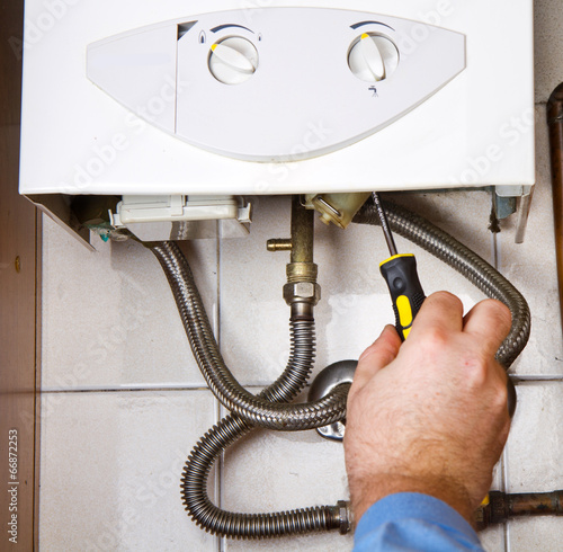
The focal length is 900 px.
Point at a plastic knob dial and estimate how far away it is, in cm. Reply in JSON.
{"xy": [373, 58], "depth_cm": 70.5}
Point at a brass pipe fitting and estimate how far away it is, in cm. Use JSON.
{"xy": [300, 263], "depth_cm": 84.0}
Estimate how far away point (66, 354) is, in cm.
92.2
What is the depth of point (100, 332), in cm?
92.2
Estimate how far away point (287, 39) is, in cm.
71.5
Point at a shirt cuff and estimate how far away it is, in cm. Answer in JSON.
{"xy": [417, 513], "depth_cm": 55.2}
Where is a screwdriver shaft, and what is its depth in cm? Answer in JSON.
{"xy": [384, 224], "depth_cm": 76.5}
